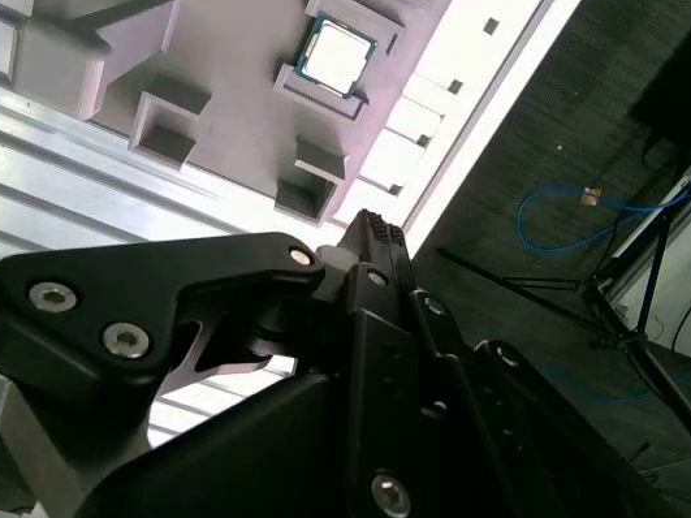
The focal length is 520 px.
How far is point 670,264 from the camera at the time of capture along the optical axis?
1253 mm

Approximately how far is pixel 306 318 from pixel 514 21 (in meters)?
0.278

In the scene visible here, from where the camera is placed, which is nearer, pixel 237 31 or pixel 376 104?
pixel 237 31

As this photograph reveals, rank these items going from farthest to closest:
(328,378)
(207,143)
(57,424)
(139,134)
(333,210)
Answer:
(333,210) → (207,143) → (139,134) → (328,378) → (57,424)

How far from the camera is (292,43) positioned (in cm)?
31.2

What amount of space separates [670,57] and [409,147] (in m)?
1.091

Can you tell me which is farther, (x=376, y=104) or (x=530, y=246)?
(x=530, y=246)

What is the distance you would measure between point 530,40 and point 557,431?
0.936ft

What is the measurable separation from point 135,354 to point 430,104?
30.4 centimetres

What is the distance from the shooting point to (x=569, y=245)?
4.564 ft

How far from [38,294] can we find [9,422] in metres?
0.020

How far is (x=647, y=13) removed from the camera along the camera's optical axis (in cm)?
109.7

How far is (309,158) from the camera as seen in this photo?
319mm

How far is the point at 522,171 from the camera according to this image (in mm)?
1279

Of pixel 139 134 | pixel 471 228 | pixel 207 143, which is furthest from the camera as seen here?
pixel 471 228

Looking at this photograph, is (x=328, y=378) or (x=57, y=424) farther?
(x=328, y=378)

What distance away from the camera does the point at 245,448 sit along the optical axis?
0.069m

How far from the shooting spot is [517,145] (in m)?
1.244

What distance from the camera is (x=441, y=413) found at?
95 millimetres

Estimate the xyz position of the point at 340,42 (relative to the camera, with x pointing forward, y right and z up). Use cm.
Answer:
(30.0, -0.3, 12.5)

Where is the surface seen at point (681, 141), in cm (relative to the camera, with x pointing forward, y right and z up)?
(122.0, 78.6, 27.5)

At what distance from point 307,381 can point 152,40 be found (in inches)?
10.27

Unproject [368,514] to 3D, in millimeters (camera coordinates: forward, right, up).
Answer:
(61, 3, -31)
